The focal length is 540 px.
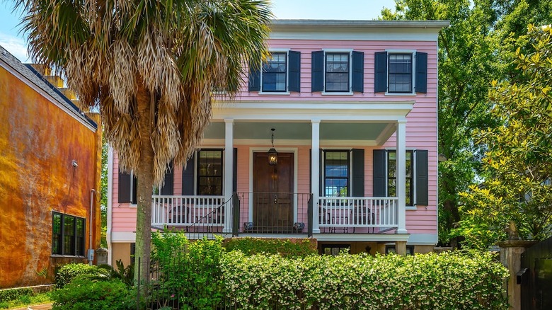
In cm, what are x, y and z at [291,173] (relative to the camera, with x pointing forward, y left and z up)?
(1501, -42, -50)

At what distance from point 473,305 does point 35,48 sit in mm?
8444

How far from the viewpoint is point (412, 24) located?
14781mm

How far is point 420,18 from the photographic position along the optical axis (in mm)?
20031

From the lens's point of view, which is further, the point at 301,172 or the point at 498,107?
the point at 301,172

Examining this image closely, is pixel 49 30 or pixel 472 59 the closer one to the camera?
pixel 49 30

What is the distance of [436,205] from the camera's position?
14.7 meters

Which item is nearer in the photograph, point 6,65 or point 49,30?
point 49,30

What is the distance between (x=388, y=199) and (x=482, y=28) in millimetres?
11863

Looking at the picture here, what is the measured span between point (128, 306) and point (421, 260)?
15.7ft

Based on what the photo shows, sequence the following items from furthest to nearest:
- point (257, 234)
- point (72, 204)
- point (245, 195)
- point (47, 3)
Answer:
point (72, 204) → point (245, 195) → point (257, 234) → point (47, 3)

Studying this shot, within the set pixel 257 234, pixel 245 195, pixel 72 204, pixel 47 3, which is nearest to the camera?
pixel 47 3

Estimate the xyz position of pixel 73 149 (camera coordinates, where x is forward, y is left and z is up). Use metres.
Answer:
(18.20, 6.81, 0.18)

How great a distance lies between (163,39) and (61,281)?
10.0 meters

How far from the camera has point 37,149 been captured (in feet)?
49.8

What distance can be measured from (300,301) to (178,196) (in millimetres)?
4769

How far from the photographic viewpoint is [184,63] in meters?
9.26

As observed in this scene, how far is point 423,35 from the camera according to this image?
15.0 m

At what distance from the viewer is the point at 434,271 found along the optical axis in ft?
28.9

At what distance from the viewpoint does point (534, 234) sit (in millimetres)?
9141

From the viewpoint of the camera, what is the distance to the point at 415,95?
586 inches

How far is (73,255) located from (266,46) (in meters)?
11.6

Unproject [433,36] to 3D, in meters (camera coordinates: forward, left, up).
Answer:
(15.02, -4.38, 3.30)
